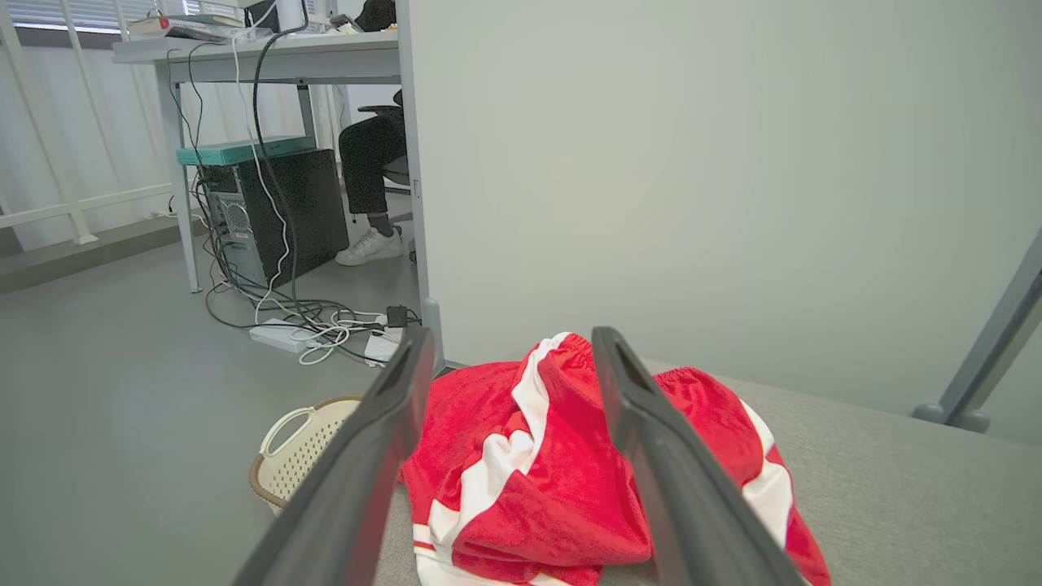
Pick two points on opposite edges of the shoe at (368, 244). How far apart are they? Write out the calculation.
True size ≈ 26.4 cm
Edges: (340, 251), (400, 238)
Apparent size = sqrt((400 - 340)^2 + (251 - 238)^2) = 61 px
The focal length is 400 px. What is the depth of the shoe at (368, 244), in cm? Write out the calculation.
Distance = focal length * true size / apparent size = 400 * 26.4 / 61 = 173.1 cm
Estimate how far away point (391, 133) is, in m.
1.63
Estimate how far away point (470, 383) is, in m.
0.41
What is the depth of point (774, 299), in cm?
63.2
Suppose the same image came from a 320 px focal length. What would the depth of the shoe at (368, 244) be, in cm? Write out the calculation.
Distance = focal length * true size / apparent size = 320 * 26.4 / 61 = 138.5 cm
